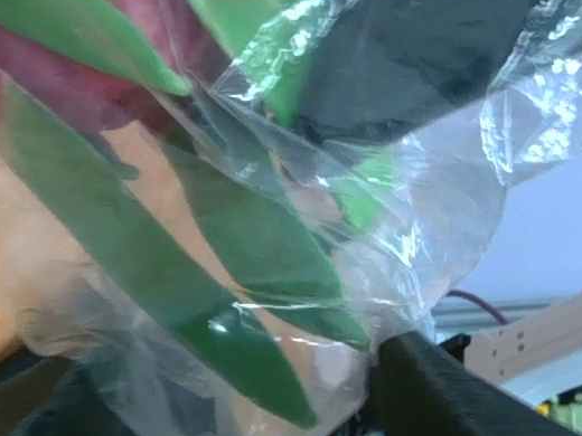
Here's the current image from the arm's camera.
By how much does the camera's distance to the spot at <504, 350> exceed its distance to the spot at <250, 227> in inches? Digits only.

18.2

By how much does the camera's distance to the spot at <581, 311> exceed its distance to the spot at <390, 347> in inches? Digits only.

15.2

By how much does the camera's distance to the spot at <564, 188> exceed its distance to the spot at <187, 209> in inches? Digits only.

29.6

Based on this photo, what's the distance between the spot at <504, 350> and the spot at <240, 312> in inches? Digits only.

19.6

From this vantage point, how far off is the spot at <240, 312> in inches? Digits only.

4.6

